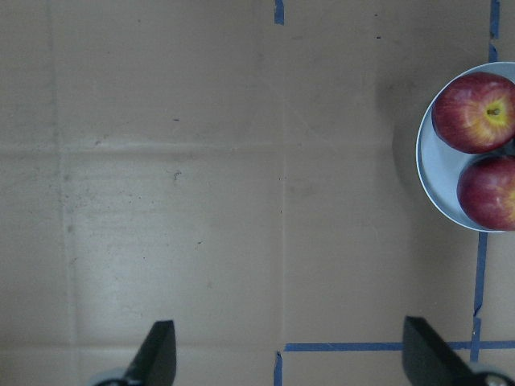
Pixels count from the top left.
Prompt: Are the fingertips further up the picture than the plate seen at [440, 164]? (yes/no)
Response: No.

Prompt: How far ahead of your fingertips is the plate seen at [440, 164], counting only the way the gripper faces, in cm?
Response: 26.3 centimetres.

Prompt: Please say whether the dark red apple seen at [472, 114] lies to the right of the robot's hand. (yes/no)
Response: Yes.

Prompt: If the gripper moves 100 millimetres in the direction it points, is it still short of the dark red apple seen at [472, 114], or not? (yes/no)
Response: Yes.

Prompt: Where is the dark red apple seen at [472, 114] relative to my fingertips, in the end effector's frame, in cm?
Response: Right by 18.7 centimetres, up by 11.2 centimetres, forward by 20.4 centimetres.

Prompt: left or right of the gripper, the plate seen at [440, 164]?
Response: Right.

